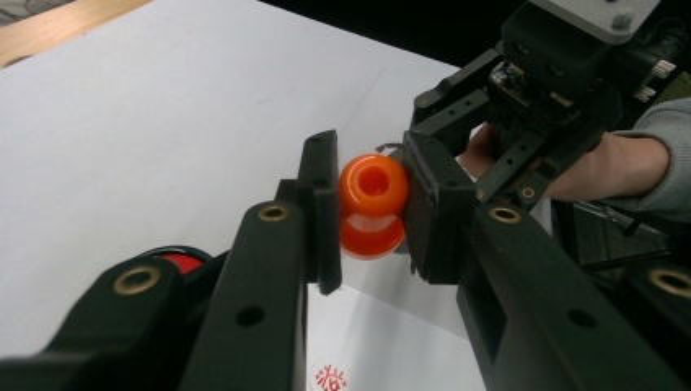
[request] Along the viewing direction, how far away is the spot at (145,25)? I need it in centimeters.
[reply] The estimated depth of the spot at (145,25) from the camera is 39.2 cm.
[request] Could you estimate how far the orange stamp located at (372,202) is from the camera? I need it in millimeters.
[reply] The orange stamp located at (372,202) sits 97 mm from the camera.
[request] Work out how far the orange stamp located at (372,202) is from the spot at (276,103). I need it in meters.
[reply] The distance from the orange stamp located at (372,202) to the spot at (276,103) is 0.274 m.
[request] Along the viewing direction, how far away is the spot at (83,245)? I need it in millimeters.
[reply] In this image, the depth of the spot at (83,245) is roughly 219 mm.
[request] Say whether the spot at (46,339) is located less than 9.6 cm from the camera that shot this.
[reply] Nope
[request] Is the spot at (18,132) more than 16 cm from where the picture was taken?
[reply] Yep
